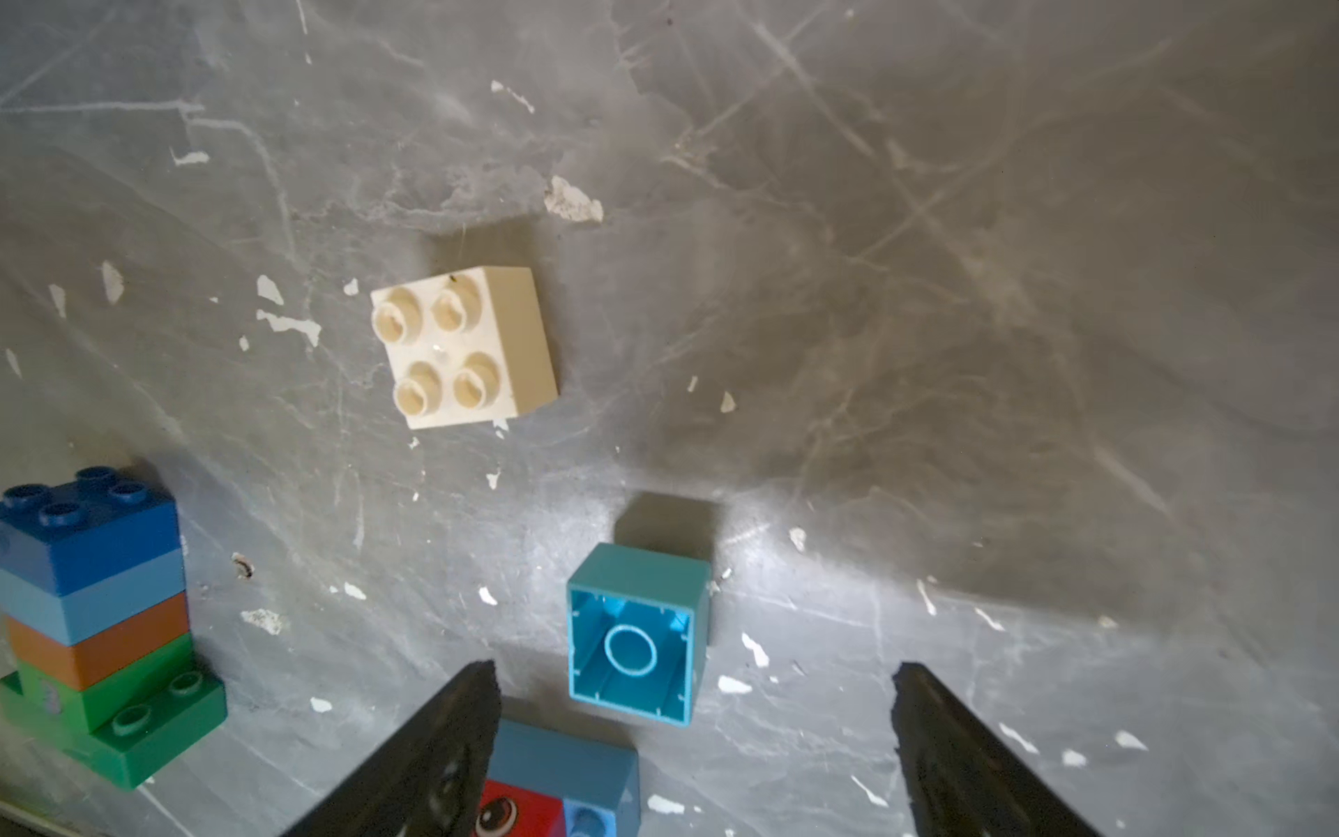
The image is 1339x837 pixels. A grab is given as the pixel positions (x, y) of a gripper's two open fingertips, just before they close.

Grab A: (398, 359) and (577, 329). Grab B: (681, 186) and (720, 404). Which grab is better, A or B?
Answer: A

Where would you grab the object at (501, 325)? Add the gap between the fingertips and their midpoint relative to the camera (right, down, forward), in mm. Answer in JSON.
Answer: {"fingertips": [[387, 425], [585, 218]], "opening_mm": 83, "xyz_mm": [-55, -21, 124]}

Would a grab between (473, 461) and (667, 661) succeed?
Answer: No

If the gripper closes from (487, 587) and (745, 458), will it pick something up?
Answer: No

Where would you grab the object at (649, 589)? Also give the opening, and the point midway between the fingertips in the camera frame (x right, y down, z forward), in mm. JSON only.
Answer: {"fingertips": [[559, 589], [748, 625]], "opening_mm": 55, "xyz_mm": [-10, 48, 132]}

